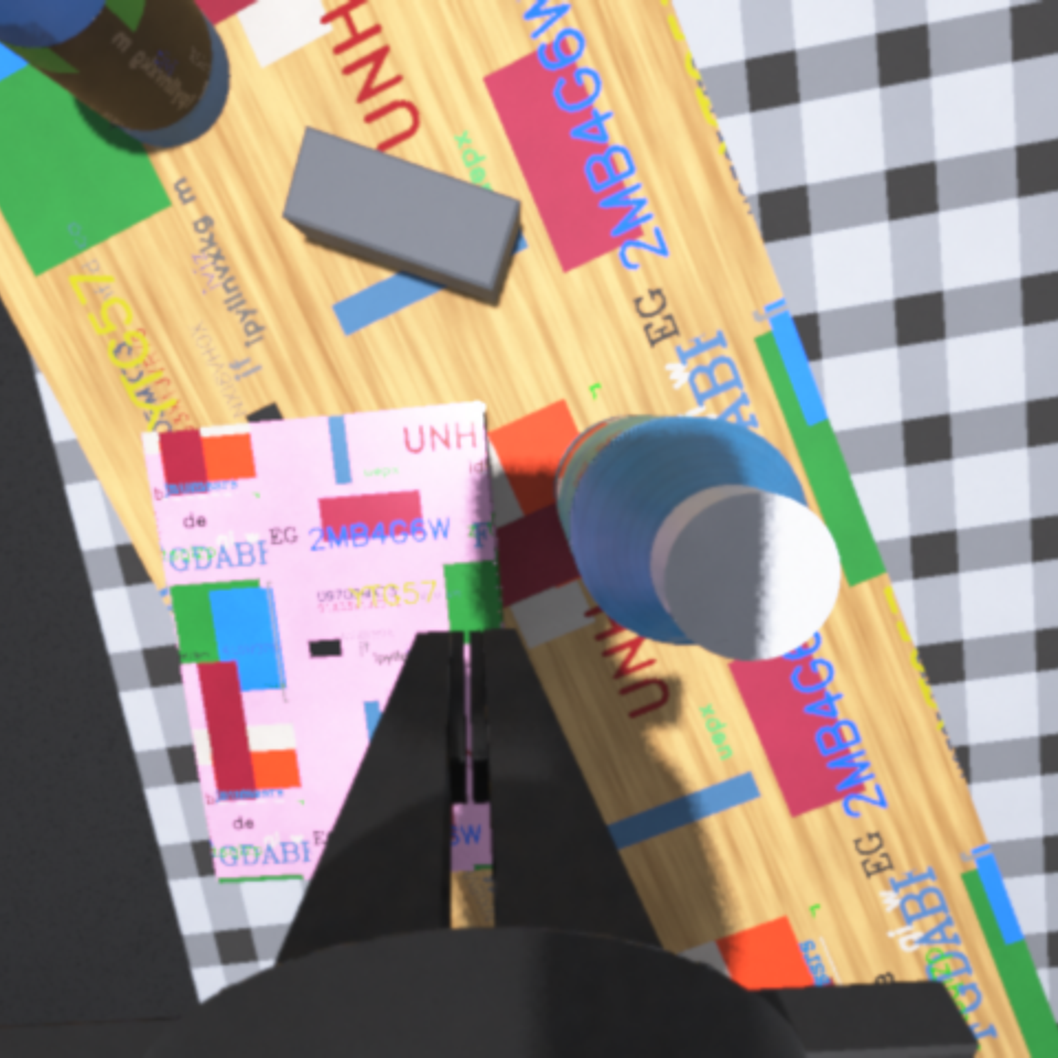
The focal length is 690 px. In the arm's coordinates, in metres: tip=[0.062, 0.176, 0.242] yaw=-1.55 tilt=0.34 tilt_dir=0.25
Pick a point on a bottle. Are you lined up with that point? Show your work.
Bottle: pixel (710, 545)
Going straight down, the gripper lands at: (497, 518)
Gap right in the image ≈ 0.042 m
Gap up in the image ≈ 0.016 m (as if seen from straight overhead; perspective puts the point's pixel below the landing spot)
Image right, in the arm's axes = (cos(yaw), sin(yaw)) = (cos(-1.55), sin(-1.55)) = (0.021, -1.000)
Image up, in the arm's axes = (-sin(yaw), cos(yaw)) = (1.000, 0.021)
Move = gap right × image right + gap up × image up = 0.042 × (0.021, -1.000) + 0.016 × (1.000, 0.021) = (0.017, -0.042) m
New position = tip + move = (0.062, 0.176) + (0.017, -0.042) = (0.079, 0.134) m
Distance to move = √(0.017² + (-0.042)²) = 0.045 m
Lined up (within 0.02 m)? 0.045 ≥ 0.02, so no
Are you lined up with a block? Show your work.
Block: pixel (402, 214)
Going straight down, the gripper lands at: (497, 518)
Gap right in the image ≈ -0.028 m
Gap up in the image ≈ 0.104 m
Image right, in the arm's axes = (cos(yaw), sin(yaw)) = (cos(-1.55), sin(-1.55)) = (0.021, -1.000)
Image up, in the arm's axes = (-sin(yaw), cos(yaw)) = (1.000, 0.021)
Move = gap right × image right + gap up × image up = -0.028 × (0.021, -1.000) + 0.104 × (1.000, 0.021) = (0.103, 0.030) m
New position = tip + move = (0.062, 0.176) + (0.103, 0.030) = (0.165, 0.206) m
Distance to move = √(0.103² + 0.030²) = 0.107 m
Lined up (within 0.02 m)? 0.107 ≥ 0.02, so no
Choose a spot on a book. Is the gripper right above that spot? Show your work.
Book: pixel (316, 607)
Going straight down, the gripper lands at: (497, 518)
Gap right in the image ≈ -0.066 m
Gap up in the image ≈ -0.028 m
Image right, in the arm's axes = (cos(yaw), sin(yaw)) = (cos(-1.55), sin(-1.55)) = (0.021, -1.000)
Image up, in the arm's axes = (-sin(yaw), cos(yaw)) = (1.000, 0.021)
Move = gap right × image right + gap up × image up = -0.066 × (0.021, -1.000) + (-0.028) × (1.000, 0.021) = (-0.029, 0.065) m
New position = tip + move = (0.062, 0.176) + (-0.029, 0.065) = (0.033, 0.241) m
Distance to move = √((-0.029)² + 0.065²) = 0.071 m
Lined up (within 0.02 m)? 0.071 ≥ 0.02, so no
